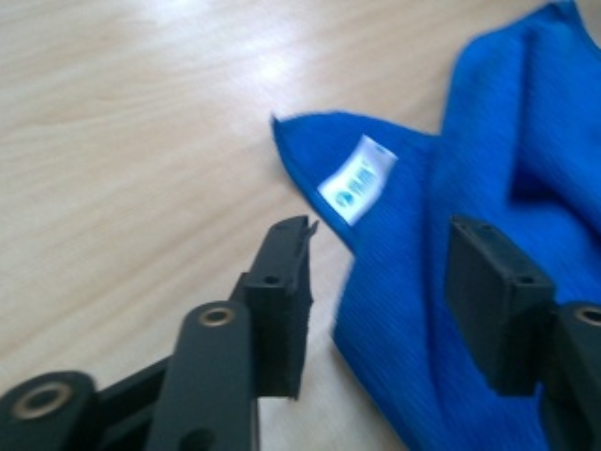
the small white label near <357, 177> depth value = 7 inches
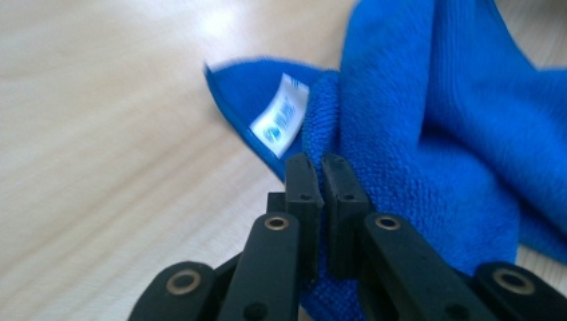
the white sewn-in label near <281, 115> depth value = 6 inches
